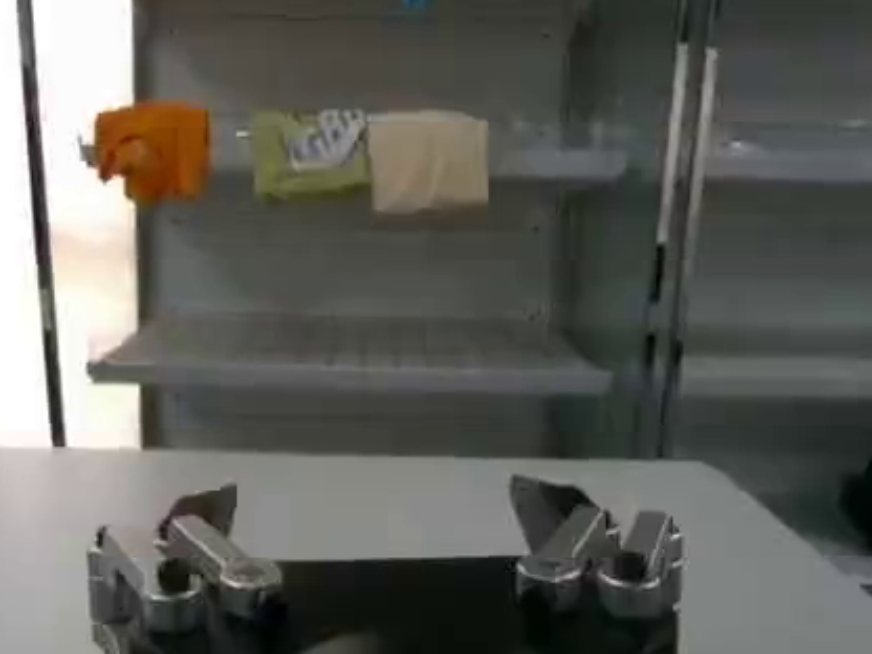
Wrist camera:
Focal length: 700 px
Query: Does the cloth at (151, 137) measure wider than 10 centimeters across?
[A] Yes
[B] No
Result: [A] Yes
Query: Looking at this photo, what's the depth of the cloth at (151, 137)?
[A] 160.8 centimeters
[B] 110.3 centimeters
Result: [B] 110.3 centimeters
